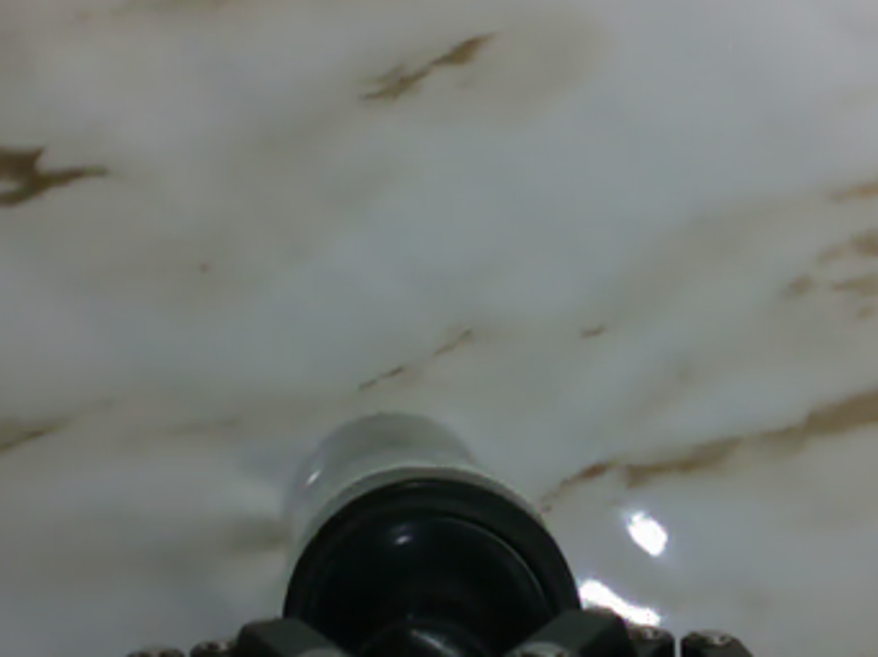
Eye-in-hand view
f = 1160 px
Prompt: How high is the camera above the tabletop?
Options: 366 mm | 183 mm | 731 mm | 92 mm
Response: 366 mm

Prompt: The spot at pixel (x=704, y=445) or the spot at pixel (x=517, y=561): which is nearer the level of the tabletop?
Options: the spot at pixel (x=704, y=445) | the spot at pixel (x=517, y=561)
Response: the spot at pixel (x=704, y=445)

